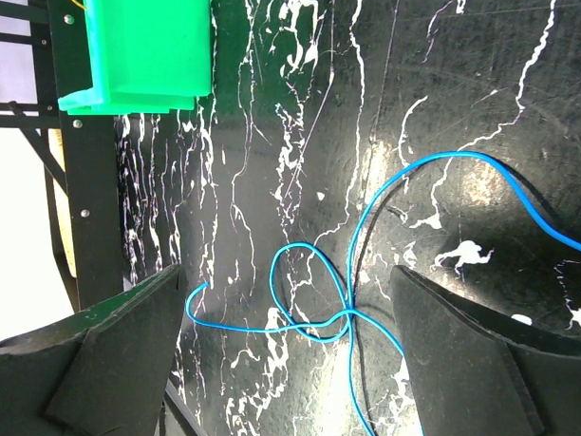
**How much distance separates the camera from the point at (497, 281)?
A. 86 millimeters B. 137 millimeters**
B

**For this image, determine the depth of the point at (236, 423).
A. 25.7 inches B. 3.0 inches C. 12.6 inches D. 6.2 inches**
C

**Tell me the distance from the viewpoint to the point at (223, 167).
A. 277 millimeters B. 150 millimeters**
A

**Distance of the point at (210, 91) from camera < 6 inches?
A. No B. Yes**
A

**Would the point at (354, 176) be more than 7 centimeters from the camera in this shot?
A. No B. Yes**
B

